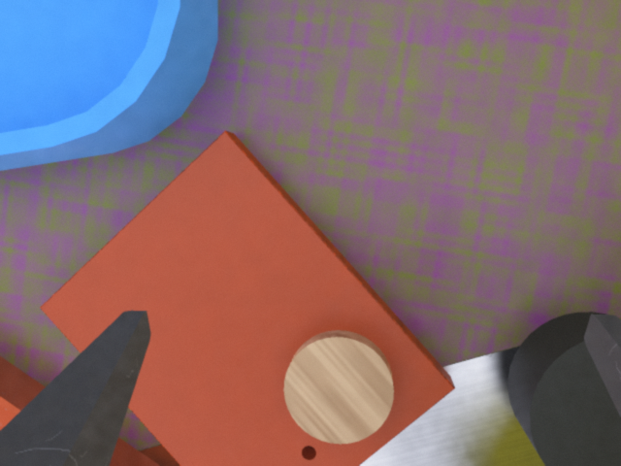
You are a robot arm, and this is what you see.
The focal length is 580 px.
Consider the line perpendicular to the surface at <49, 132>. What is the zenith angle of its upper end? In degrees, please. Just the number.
0
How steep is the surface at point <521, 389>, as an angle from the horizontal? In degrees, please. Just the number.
90
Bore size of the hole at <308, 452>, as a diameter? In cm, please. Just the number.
0.6
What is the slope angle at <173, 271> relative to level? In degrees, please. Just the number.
0
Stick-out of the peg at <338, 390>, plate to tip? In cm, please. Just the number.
0.9
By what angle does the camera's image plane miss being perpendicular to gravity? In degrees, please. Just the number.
8
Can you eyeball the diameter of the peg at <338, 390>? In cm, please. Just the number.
3.9
